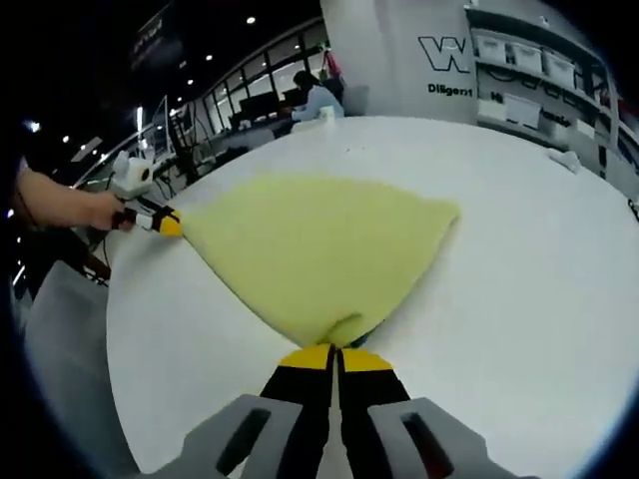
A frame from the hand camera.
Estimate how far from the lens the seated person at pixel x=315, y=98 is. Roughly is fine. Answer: About 167 cm.
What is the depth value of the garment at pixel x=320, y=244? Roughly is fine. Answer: About 19 cm.
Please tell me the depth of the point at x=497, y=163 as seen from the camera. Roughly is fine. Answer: About 31 cm.
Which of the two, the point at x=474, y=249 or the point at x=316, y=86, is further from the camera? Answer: The point at x=316, y=86.
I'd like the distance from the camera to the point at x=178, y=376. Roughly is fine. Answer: About 12 cm.
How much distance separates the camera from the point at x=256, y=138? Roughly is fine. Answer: About 206 cm.
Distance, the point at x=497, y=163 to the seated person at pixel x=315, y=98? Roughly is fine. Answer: About 195 cm.
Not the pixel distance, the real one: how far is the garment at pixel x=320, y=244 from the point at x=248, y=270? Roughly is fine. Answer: About 8 cm.
